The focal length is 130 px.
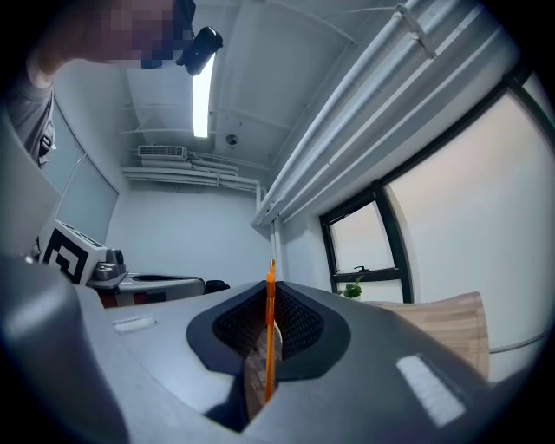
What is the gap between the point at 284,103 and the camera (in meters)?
1.488

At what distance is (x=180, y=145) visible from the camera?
6.169 ft

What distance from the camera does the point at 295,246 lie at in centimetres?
196.6

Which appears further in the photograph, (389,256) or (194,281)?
(389,256)

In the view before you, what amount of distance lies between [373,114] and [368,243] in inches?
44.78

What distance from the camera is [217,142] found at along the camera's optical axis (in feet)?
6.319

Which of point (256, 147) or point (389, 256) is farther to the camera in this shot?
point (256, 147)

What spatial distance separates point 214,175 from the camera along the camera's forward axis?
208.5cm

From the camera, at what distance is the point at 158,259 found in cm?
168.3

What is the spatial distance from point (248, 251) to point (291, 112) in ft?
7.856

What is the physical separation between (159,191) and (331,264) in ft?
10.639

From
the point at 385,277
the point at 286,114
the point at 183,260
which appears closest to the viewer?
the point at 385,277

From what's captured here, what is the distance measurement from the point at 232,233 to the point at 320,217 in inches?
60.63

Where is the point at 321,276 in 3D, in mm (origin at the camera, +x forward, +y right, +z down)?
(1504, 530, 689)

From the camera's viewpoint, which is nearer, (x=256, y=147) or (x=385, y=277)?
(x=385, y=277)

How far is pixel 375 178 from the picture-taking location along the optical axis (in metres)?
1.031

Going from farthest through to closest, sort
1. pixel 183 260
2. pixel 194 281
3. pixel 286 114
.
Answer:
pixel 183 260
pixel 286 114
pixel 194 281

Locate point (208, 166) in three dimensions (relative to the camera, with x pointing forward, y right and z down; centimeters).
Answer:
(211.0, -125.9, -98.2)

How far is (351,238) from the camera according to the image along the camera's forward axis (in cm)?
137.2

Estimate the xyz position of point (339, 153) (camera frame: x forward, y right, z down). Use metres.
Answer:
(1.043, 0.549, -0.597)

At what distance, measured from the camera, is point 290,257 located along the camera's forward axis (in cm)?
205.3

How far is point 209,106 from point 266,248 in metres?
2.335

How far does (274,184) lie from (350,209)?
904mm
